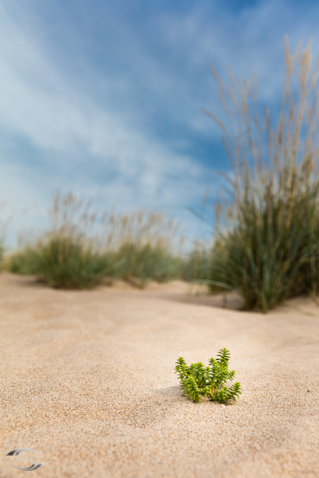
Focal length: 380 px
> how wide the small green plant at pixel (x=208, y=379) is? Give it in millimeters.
130 mm
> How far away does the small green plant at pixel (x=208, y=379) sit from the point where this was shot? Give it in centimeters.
75.0 cm
